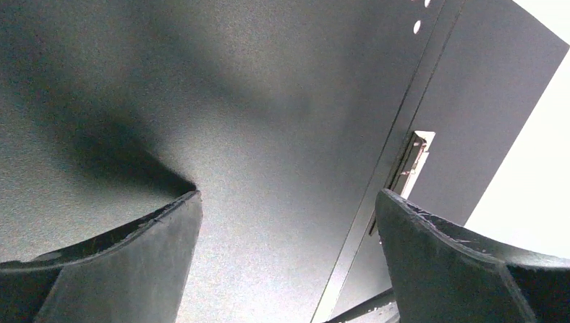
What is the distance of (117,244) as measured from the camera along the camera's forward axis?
3.34 inches

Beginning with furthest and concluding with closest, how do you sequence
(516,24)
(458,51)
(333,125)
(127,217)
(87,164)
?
1. (516,24)
2. (458,51)
3. (333,125)
4. (127,217)
5. (87,164)

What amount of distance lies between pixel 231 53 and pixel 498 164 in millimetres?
393

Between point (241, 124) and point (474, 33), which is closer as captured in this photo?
point (241, 124)

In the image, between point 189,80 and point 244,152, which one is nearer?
point 189,80

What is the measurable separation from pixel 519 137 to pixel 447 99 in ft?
0.71

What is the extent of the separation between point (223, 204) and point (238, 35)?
0.09m

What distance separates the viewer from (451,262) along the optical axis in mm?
79

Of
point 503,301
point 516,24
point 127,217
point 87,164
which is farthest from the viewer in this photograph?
point 516,24

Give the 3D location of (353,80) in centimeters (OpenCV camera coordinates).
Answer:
(3.9, -4.6, 17.6)

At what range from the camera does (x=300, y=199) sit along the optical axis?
200mm

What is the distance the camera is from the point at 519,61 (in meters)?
0.28

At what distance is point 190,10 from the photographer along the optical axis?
0.371 feet

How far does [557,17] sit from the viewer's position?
28.3 centimetres

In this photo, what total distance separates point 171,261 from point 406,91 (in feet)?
0.58

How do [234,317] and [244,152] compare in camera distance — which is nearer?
[244,152]

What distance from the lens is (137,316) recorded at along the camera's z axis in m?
0.09

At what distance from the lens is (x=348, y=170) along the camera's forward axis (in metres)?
0.21

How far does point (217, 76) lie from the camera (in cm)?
13.0

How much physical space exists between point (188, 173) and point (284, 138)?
2.09 inches

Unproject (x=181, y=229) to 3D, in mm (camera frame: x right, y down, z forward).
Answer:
(-41, 27, 125)

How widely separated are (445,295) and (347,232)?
0.17 metres

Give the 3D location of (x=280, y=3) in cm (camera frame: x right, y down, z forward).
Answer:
(-0.2, -6.7, 13.1)
